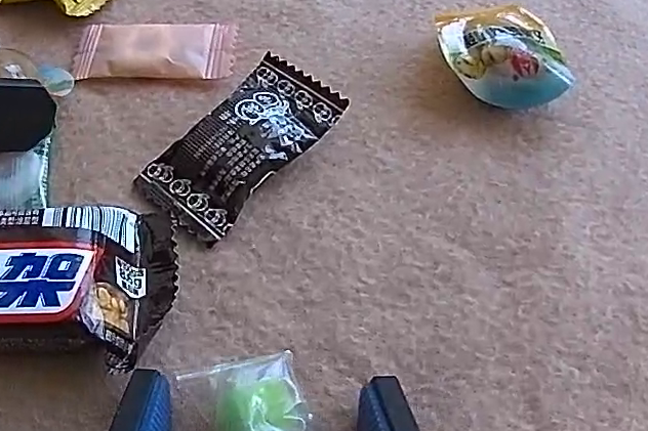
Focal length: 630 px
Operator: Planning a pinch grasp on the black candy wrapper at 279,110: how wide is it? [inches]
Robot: ~0.9 in.
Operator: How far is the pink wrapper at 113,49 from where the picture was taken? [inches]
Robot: ~7.0 in.
